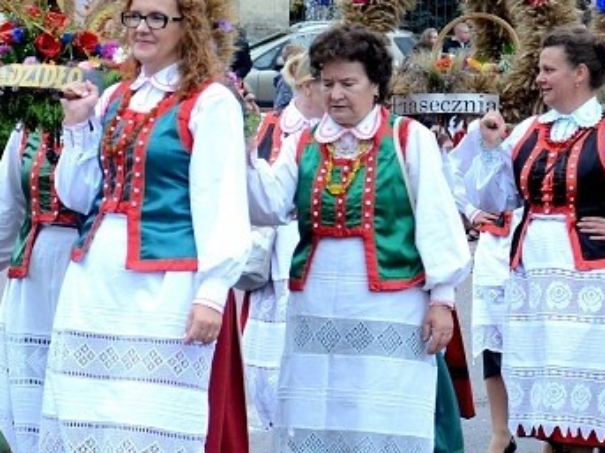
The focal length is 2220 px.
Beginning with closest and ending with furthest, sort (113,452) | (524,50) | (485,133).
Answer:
1. (113,452)
2. (485,133)
3. (524,50)

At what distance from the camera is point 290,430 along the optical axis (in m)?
7.15

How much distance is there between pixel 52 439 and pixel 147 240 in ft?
2.13

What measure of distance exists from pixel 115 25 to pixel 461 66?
365cm

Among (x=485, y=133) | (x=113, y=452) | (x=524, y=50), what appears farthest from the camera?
(x=524, y=50)

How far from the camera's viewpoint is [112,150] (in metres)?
6.40

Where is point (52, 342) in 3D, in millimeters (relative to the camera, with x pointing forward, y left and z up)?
(6475, 730, -340)

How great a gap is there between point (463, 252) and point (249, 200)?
71 cm

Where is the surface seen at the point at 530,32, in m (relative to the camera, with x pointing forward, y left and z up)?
(11.06, -1.13, 0.96)

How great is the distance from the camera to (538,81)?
8.26 metres

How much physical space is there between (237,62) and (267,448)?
15686 millimetres

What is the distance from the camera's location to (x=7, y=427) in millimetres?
7233

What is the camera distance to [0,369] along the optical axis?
24.1 feet

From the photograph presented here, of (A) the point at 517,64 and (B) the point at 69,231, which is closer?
(B) the point at 69,231

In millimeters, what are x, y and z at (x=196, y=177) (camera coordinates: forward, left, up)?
(6261, 298, 139)

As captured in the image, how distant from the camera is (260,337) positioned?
901cm

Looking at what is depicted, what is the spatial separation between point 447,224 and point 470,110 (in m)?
3.22

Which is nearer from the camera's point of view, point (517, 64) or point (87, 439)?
point (87, 439)

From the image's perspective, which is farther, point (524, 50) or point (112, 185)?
point (524, 50)

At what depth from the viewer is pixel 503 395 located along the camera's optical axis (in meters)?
9.60

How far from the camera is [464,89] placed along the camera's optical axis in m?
10.8

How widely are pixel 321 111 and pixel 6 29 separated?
148cm

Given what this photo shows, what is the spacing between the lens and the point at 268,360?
29.2ft
